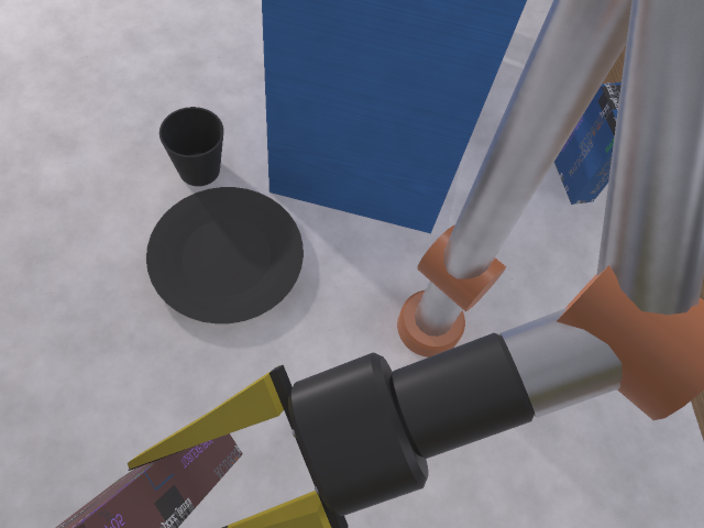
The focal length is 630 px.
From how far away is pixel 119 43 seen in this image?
103.8 cm

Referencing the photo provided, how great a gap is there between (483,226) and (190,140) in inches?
20.75

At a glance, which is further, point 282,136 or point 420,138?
point 282,136

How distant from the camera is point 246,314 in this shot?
0.825 m

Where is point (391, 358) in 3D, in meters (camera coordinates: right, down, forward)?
(0.051, 0.124, 0.832)

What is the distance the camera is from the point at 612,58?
0.380m

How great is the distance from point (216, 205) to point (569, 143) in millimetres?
535

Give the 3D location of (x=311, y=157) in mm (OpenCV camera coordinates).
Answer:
(-54, -141, 834)

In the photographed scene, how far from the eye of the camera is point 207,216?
0.896 m

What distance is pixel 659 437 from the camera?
81.8cm

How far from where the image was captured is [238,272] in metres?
0.864

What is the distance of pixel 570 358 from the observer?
0.328m

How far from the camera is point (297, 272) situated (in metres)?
0.858

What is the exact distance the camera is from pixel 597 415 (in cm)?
82.4

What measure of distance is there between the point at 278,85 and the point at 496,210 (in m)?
0.325

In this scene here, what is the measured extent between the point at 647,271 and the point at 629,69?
3.80 inches

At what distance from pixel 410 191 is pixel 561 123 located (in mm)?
423

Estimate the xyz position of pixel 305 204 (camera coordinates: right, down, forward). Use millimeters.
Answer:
(-70, -89, 929)

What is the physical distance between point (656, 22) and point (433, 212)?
1.972ft
